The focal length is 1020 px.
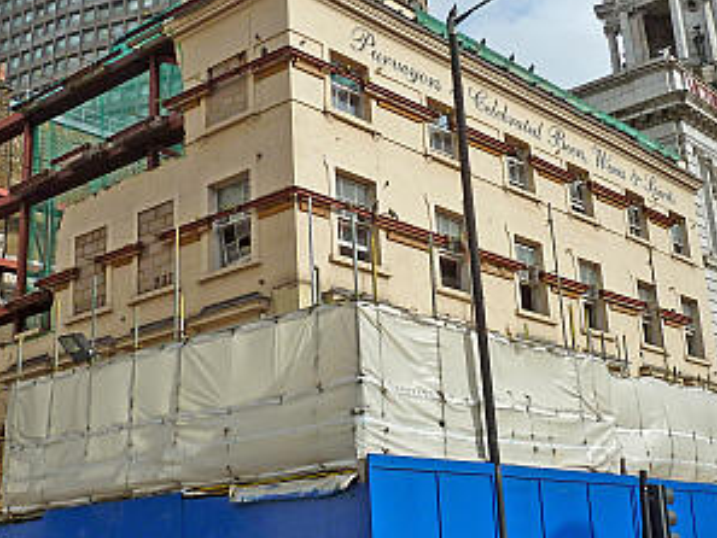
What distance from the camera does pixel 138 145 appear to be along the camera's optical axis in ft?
90.1

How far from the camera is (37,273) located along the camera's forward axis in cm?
3527

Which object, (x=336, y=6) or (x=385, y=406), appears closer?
(x=385, y=406)

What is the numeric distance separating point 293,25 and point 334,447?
10792 mm

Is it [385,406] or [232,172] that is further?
[232,172]

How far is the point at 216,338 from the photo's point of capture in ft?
65.7

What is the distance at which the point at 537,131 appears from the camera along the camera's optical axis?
101ft

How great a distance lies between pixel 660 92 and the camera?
46.2 metres

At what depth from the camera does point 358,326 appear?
18079mm

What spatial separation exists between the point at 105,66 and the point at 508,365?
1551 centimetres

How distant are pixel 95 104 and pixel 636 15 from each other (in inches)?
1378

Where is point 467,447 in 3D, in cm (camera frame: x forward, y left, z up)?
(1967, -209, -343)

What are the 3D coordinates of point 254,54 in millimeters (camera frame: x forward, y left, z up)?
(24181, 2473, 5130)

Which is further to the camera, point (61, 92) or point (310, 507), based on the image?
point (61, 92)

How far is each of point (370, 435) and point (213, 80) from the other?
11.1 meters

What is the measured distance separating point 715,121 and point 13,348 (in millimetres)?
33754

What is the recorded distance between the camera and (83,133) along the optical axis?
37598 mm

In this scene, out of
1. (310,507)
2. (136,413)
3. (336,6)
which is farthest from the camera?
(336,6)

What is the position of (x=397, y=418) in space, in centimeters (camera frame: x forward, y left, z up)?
(1827, -69, -267)

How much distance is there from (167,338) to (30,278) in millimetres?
13408

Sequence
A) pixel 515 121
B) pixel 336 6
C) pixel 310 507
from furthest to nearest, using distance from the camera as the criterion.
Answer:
pixel 515 121
pixel 336 6
pixel 310 507

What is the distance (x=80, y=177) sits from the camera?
1185 inches

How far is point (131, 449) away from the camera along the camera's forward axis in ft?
67.3
